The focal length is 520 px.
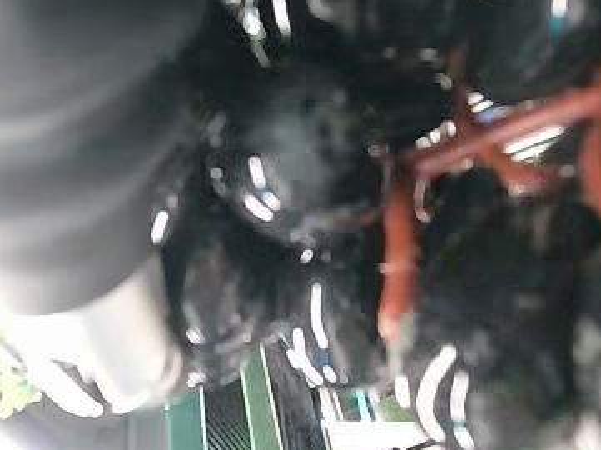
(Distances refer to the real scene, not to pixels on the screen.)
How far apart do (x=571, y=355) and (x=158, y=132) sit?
0.058 metres

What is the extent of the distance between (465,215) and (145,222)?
0.043m

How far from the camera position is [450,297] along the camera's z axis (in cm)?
7.3

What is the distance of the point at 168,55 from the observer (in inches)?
2.46

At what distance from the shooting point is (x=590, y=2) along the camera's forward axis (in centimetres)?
7.2

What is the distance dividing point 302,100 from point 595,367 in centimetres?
4.9

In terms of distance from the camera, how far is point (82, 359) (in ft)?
0.251

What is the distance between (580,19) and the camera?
7.2 centimetres

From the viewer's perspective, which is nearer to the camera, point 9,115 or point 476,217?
point 9,115

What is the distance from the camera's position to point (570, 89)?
7.5 centimetres

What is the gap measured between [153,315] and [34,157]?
0.105 feet

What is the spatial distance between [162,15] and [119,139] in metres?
0.015

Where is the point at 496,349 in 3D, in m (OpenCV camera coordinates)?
(0.026, 0.017, 0.073)

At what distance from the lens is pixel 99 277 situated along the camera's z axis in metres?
0.069

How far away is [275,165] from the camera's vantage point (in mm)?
73

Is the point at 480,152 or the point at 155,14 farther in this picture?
the point at 480,152

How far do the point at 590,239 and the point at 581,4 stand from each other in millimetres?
29

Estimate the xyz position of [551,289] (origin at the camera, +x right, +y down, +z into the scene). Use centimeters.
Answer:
(3.1, 0.8, 7.1)

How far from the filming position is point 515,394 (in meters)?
0.073

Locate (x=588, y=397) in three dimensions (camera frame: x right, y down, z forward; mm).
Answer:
(35, 21, 69)
